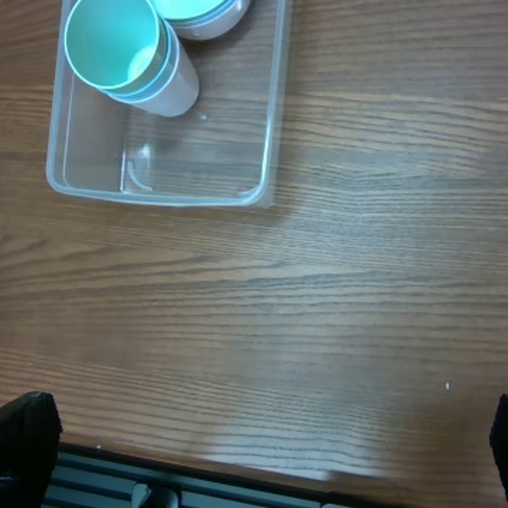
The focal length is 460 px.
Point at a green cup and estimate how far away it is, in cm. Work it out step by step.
Position in the image: (117, 41)
Edges: (64, 46), (167, 46)
Apparent size = 167 − 64 = 103 px
Actual size ≈ 7.7 cm
Distance from the camera = focal length × actual size / apparent size = 460 × 7.7 / 103 = 34.4 cm
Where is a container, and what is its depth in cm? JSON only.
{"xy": [136, 157], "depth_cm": 46.4}
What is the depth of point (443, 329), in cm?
40.1
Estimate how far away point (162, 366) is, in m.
0.448
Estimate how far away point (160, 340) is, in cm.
45.0
